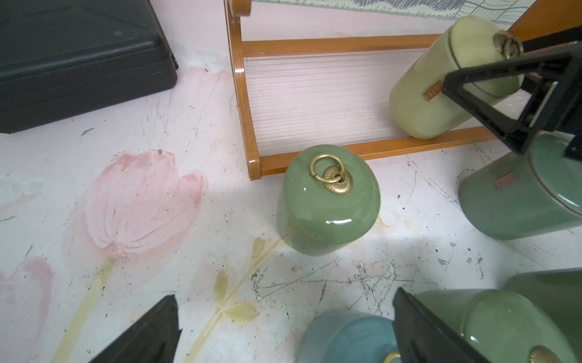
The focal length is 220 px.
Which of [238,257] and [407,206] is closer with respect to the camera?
[238,257]

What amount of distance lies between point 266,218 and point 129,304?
134 millimetres

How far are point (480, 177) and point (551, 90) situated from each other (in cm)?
13.0

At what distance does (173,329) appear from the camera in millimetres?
89

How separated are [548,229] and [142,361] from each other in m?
0.321

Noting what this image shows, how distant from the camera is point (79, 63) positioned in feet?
0.681

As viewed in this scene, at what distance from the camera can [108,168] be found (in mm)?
229

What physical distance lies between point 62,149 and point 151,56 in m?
0.131

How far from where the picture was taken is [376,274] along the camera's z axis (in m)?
0.223

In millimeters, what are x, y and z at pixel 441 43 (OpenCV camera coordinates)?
(138, -119, 206)

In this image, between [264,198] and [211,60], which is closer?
[264,198]

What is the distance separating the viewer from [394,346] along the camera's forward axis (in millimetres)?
125

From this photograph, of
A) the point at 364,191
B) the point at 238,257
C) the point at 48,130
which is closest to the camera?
the point at 364,191

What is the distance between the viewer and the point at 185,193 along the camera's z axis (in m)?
0.230

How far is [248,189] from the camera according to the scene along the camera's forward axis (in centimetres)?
24.0

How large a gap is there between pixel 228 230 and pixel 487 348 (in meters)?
0.205

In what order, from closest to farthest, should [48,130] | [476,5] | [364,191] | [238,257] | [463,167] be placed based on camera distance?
[364,191] < [238,257] < [48,130] < [463,167] < [476,5]

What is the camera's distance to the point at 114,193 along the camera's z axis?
8.67 inches

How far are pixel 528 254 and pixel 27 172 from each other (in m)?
0.538

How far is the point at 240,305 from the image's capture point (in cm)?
19.7

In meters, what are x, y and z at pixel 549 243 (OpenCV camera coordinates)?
(0.301, 0.068, 0.265)

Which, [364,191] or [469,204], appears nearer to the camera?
[364,191]

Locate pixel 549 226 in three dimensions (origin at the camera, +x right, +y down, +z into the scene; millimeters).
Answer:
(237, 39, 209)
